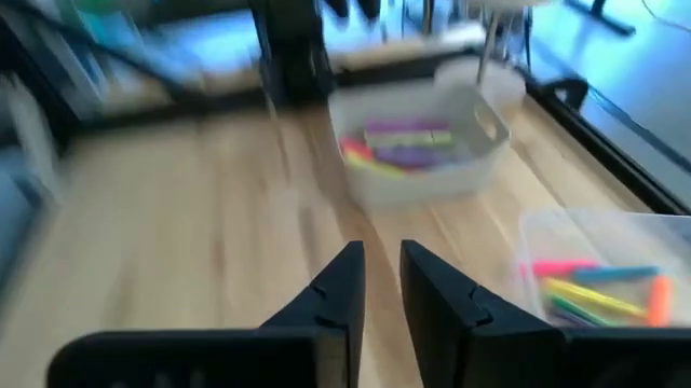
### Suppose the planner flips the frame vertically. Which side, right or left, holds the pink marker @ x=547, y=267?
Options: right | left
right

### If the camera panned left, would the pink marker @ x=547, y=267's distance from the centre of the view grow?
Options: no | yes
yes

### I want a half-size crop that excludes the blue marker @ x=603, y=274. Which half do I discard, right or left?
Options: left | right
right

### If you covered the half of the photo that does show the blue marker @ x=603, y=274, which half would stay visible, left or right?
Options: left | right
left

